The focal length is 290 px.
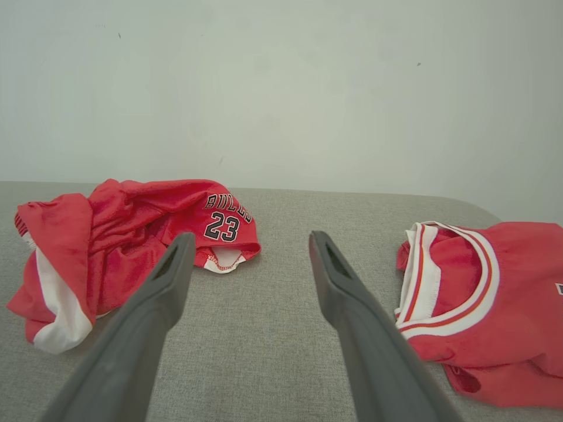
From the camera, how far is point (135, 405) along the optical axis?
55 mm

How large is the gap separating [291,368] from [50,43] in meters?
0.746

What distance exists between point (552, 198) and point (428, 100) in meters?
0.380

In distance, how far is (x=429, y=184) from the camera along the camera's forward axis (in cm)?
65.5

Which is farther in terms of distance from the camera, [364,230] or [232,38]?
[232,38]

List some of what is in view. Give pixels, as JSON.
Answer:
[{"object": "shorts", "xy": [247, 240]}]

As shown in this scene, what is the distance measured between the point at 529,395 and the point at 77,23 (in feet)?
2.713

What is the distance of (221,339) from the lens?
214 mm

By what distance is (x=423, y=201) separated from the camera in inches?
18.91

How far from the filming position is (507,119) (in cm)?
59.4

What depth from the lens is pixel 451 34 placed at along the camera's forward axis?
541 millimetres

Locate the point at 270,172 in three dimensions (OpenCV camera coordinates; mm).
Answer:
(-27, -89, 652)

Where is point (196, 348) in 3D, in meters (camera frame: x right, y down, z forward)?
(-0.065, 0.104, 0.205)

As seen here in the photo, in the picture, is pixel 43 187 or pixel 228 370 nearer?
pixel 228 370

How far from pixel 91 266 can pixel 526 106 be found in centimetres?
77.1

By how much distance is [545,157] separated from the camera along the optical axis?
2.041ft

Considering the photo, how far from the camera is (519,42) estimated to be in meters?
0.540

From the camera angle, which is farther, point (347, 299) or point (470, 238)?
point (470, 238)
